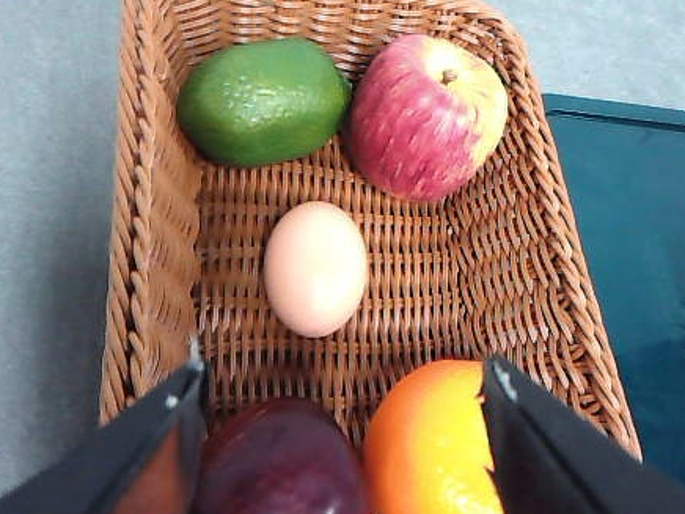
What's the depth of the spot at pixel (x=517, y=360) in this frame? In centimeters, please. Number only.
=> 32.0
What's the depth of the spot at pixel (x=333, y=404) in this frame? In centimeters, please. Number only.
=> 31.0
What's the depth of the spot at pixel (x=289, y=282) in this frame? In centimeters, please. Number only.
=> 29.2
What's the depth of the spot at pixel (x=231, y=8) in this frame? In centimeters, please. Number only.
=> 33.6
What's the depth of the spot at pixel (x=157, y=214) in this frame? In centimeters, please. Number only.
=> 27.0
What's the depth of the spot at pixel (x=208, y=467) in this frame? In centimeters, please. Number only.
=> 23.5
